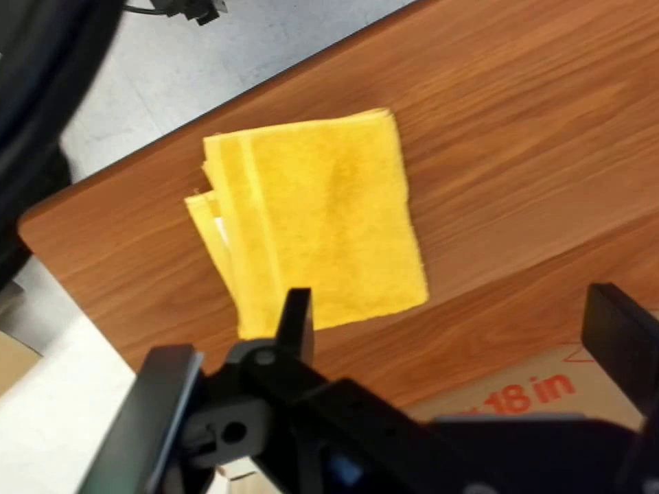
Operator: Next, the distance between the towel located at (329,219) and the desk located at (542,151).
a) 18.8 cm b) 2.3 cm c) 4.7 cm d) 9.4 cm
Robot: a
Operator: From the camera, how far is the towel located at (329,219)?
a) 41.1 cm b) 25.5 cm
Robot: a
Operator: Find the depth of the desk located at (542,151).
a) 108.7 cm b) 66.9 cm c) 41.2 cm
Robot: c
